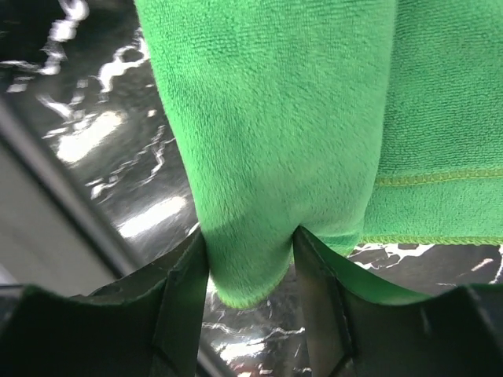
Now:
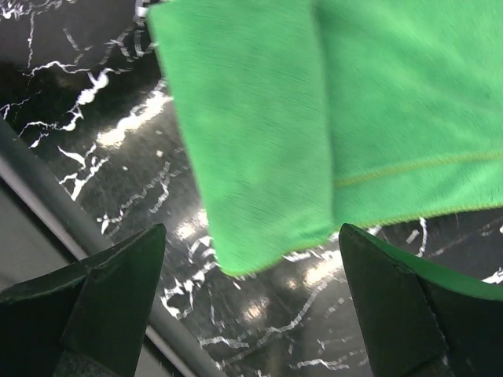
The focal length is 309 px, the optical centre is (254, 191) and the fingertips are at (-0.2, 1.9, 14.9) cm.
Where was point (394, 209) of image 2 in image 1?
[463, 226]
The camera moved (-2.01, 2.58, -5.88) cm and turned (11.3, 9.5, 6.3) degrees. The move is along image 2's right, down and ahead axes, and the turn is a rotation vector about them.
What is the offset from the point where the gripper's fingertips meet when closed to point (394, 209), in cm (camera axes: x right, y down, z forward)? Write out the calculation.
Same point in image 1: (463, 226)
Lens distortion: small
Corrected for the turn = (463, 226) rotated by (-11.3, -9.5, -6.3) degrees = (406, 264)
Disparity in y = 264 - 209 = 55 px
Pixels from centre = 264 - 191 = 73 px
Depth = (focal length * move down - pixels from centre * move ahead) / disparity = (309 * 2.58 - 73 * (-5.88)) / 55 = (797.22 - (-429.24)) / 55 = 1226.46 / 55 = 22.3 cm
Right of the camera ≈ 10.3 cm
Down from the camera ≈ 1.3 cm
From the fingertips = (right, down, depth) - fingertips = (10.3, 1.3, 22.3) - (-0.2, 1.9, 14.9) = (10.5, -0.6, 7.4) cm
Between the fingers? no
